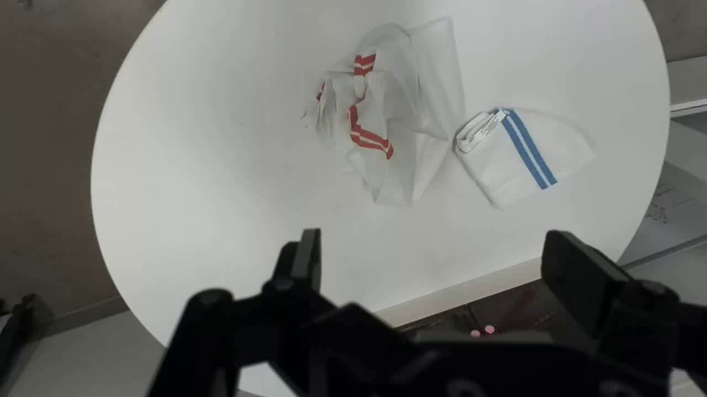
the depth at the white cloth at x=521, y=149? Depth: 64.4 cm.
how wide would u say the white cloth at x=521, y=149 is The white cloth at x=521, y=149: about 16.2 cm.
